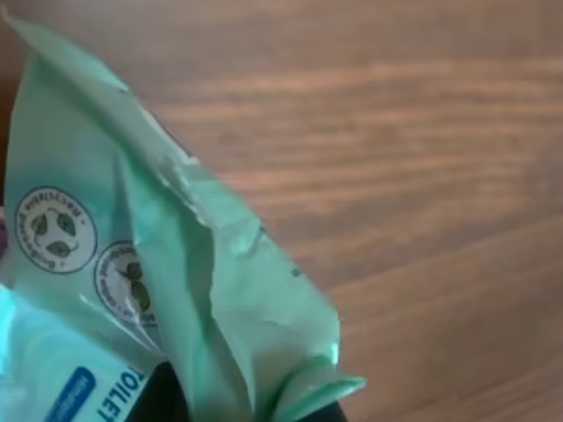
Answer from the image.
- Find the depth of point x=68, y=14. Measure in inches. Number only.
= 7.0
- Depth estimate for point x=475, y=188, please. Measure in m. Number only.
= 0.272
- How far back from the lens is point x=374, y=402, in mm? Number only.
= 292
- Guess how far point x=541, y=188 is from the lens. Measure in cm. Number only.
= 28.9
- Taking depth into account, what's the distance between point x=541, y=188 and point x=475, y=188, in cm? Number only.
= 3.8
